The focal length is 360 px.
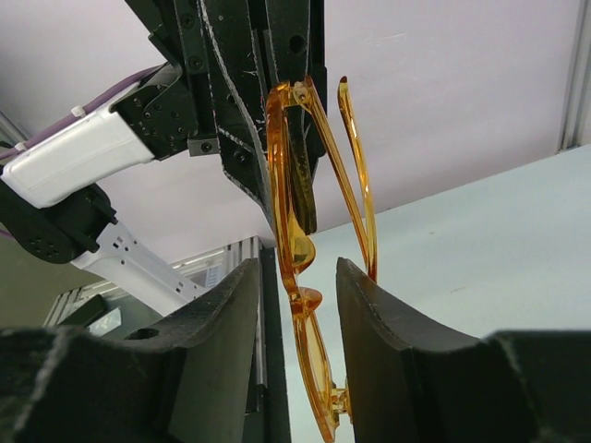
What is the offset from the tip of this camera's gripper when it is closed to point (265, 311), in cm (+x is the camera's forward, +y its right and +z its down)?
(55.6, -6.6, 15.4)

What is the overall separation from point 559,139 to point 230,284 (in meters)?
0.917

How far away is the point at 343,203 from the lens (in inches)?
32.71

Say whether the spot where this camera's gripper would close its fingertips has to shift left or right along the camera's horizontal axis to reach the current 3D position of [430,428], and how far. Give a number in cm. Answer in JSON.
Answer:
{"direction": "right", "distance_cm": 2.0}

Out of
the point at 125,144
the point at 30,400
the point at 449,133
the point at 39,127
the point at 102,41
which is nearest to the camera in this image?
the point at 30,400

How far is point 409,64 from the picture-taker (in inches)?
25.81

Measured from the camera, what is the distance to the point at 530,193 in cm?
70.1

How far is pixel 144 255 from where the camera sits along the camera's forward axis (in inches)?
19.08

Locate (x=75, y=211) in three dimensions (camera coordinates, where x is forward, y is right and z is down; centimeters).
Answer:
(41.2, -25.9, -1.4)

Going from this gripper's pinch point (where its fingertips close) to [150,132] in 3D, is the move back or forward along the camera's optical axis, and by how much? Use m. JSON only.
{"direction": "forward", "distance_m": 0.150}

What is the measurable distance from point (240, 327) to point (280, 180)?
5.3 centimetres

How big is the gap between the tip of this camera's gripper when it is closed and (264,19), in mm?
114

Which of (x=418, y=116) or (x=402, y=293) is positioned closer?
(x=402, y=293)

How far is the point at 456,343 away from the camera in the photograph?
6.4cm

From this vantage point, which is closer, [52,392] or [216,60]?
[52,392]

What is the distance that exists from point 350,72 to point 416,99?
145 mm

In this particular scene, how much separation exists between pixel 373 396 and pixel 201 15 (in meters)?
0.173

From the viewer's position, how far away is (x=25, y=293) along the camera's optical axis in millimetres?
1768

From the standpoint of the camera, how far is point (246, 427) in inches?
21.60

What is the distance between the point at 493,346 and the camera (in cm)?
3.5

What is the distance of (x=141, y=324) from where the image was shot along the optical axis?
0.782m

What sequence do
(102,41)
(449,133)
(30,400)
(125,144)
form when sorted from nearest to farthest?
(30,400), (125,144), (102,41), (449,133)

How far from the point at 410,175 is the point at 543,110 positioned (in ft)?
0.961

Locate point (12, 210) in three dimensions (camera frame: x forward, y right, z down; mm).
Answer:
(375, -302, -14)

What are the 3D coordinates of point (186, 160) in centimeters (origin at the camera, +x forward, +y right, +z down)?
(73.4, -22.9, -13.0)

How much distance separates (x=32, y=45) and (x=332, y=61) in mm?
486

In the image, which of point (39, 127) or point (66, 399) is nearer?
point (66, 399)
